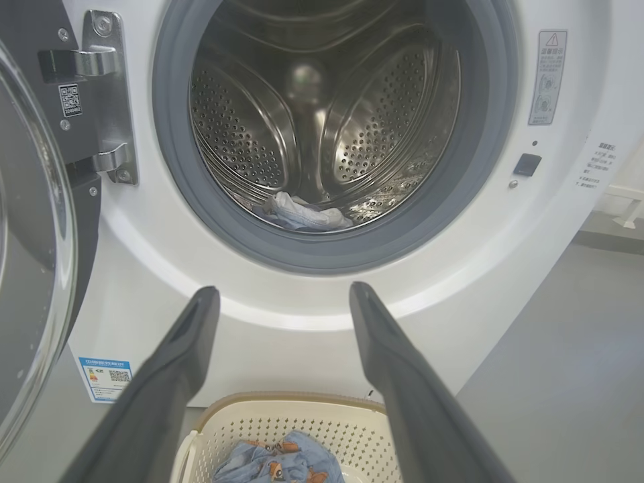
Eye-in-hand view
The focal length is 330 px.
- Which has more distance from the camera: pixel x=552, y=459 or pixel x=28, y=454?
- Pixel x=552, y=459.
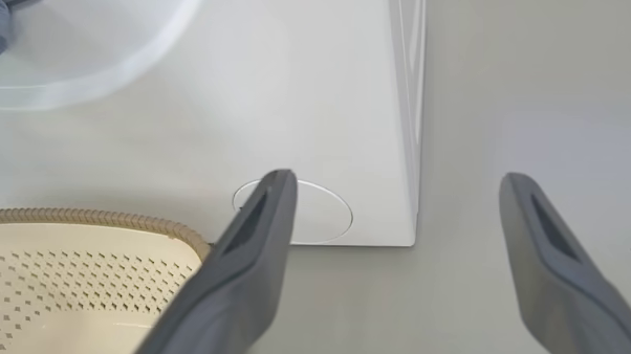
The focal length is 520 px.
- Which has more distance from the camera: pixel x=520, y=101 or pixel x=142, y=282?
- Pixel x=520, y=101.
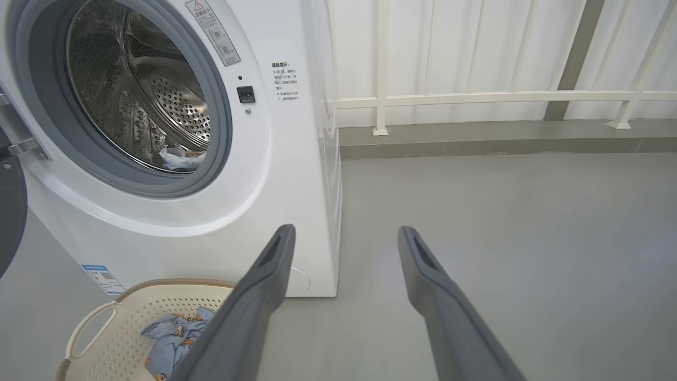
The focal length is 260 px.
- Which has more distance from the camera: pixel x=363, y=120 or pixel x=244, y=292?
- Pixel x=363, y=120.
